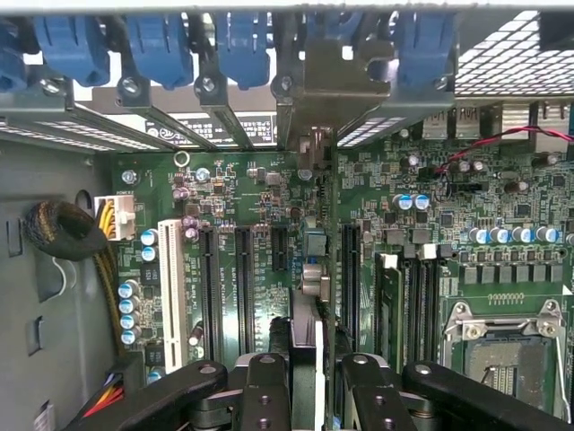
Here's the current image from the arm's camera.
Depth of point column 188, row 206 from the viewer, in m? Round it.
0.20 m.

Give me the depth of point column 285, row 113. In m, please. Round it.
0.11 m.

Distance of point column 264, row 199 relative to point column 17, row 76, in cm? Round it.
13 cm.

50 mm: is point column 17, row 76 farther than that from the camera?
Yes.

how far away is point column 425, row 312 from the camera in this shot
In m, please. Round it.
0.21 m.

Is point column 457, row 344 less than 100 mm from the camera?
No.

